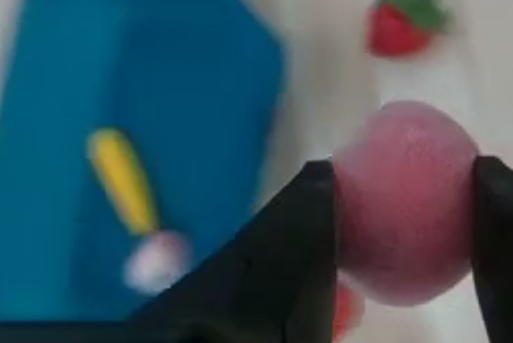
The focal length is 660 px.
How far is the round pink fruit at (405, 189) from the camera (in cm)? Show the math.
Real size ≈ 3.2 cm
Opposite edges: (405, 102), (405, 305)
Size in pixels = 305 - 102 = 203 px
Distance from the camera = focal length * real size / size in pixels = 660 * 3.2 / 203 = 10.4 cm
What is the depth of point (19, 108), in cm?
34.1
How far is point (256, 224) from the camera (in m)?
0.08
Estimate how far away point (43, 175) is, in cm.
37.0
